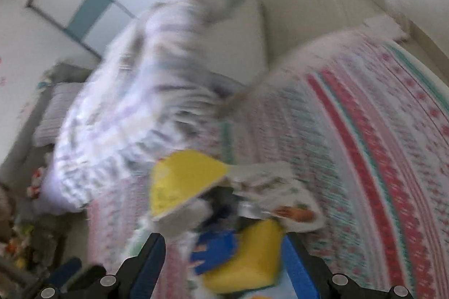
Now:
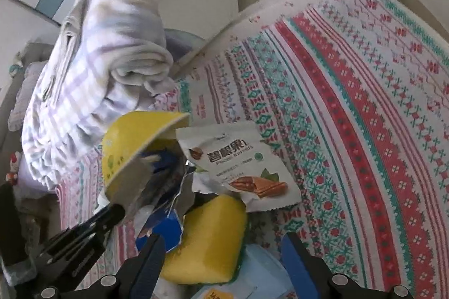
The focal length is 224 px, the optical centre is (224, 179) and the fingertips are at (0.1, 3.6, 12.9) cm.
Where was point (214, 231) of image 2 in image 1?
[256, 247]
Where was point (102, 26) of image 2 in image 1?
[160, 67]
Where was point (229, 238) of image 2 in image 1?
[268, 253]
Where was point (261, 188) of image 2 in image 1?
[296, 215]
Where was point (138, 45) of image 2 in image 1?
[192, 89]
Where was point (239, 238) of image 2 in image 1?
[277, 253]
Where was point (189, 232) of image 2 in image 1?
[233, 249]
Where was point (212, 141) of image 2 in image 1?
[256, 177]
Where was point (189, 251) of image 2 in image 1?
[232, 264]
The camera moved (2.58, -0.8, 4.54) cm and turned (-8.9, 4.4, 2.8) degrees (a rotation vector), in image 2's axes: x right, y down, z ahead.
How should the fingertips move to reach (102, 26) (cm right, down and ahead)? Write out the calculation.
Match in image 1: (160, 67)
Lens distortion: too large to triangulate
Depth by eye ≈ 17.8 cm
Right of the camera ≈ -13.6 cm
Down from the camera ≈ -17.1 cm
Offset = (right, down, depth) − fingertips = (-13.6, -17.1, 17.8) − (0.1, 3.6, 12.9) = (-13.7, -20.7, 4.9) cm
Would closing now pinch that exact spot? no
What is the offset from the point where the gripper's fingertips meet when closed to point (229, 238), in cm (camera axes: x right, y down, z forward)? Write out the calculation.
Match in image 1: (268, 253)
Lens distortion: too large to triangulate
Depth by eye ≈ 14.1 cm
Right of the camera = (x − centre x) × depth / focal length = (229 − 224) × 14.1 / 224 = 0.3 cm
Down from the camera = (y − centre y) × depth / focal length = (238 − 179) × 14.1 / 224 = 3.7 cm
Offset = (right, down, depth) − fingertips = (0.3, 3.7, 14.1) − (0.1, 3.6, 12.9) = (0.2, 0.1, 1.2) cm
Would closing now pinch that exact spot? maybe
